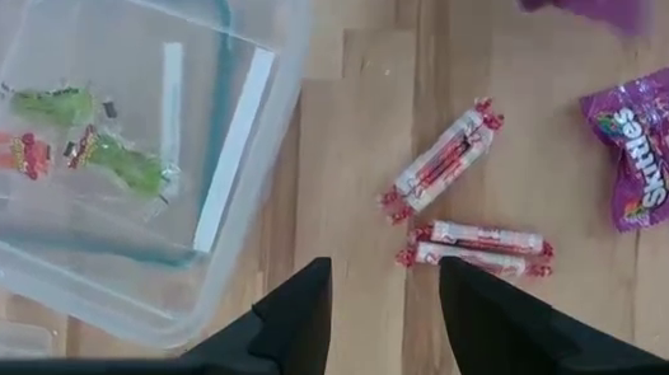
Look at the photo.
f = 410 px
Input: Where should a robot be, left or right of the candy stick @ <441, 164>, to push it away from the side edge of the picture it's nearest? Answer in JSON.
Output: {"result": "right"}
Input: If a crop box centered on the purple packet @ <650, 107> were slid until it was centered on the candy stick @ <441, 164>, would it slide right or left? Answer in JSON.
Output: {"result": "left"}
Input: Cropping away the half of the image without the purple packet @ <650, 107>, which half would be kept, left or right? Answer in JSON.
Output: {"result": "right"}
